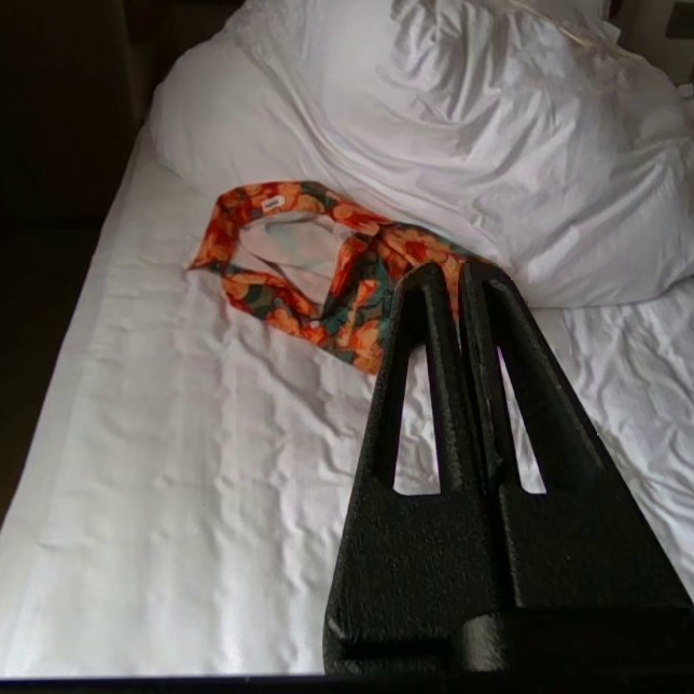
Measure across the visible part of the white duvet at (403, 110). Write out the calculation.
Actual size ≈ 85.4 cm
Edge pixels: (236, 15), (691, 274)
Size in pixels = √((691 − 236)² + (274 − 15)²) = 524 px
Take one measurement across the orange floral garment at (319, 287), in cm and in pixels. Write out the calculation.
Actual size ≈ 20.5 cm
Edge pixels: (296, 335), (360, 207)
Size in pixels = √((360 − 296)² + (335 − 207)²) = 143 px
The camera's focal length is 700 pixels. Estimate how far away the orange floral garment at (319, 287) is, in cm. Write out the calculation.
Depth = focal length × actual size ÷ size in pixels = 700 × 20.5 ÷ 143 = 100.3 cm
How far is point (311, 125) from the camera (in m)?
1.077
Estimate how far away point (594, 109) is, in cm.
97.9
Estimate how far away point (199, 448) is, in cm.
81.0
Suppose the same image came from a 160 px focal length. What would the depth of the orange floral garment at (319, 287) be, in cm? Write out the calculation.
Depth = focal length × actual size ÷ size in pixels = 160 × 20.5 ÷ 143 = 22.9 cm
